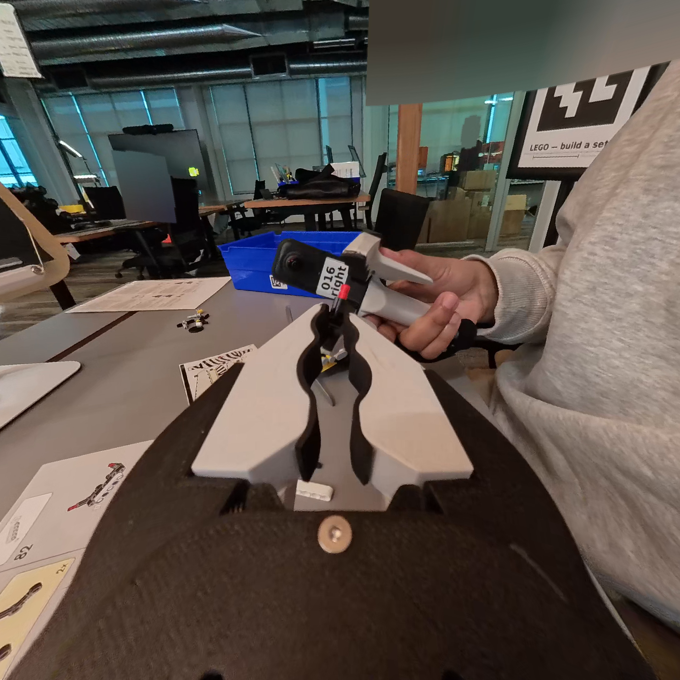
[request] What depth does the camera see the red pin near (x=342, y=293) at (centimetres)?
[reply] 14.6 centimetres
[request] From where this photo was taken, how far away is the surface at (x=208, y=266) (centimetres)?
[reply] 364.2 centimetres
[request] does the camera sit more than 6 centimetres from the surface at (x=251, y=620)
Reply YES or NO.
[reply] NO
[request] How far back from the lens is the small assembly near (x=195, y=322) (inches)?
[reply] 20.1 inches
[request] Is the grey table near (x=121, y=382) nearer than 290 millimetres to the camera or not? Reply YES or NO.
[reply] NO
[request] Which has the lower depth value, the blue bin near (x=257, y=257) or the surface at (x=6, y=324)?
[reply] the blue bin near (x=257, y=257)
